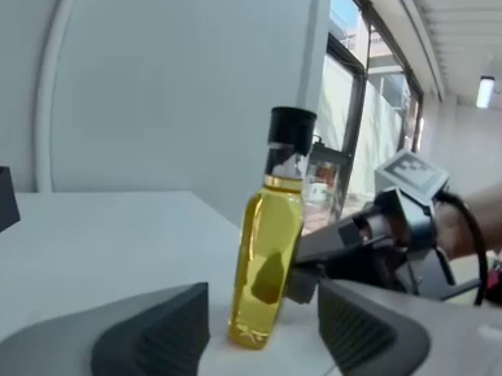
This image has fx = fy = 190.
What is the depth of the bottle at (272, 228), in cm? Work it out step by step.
Physical size ≈ 4.3 cm
Endpoints: (242, 222), (298, 233)
Size in the image = √((298 − 242)² + (233 − 222)²) = 57 px
Distance from the camera = focal length × physical size ÷ size in the image = 190 × 4.3 ÷ 57 = 14.3 cm
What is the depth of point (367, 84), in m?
1.648
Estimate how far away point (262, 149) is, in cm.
76.2
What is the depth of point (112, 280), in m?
0.199
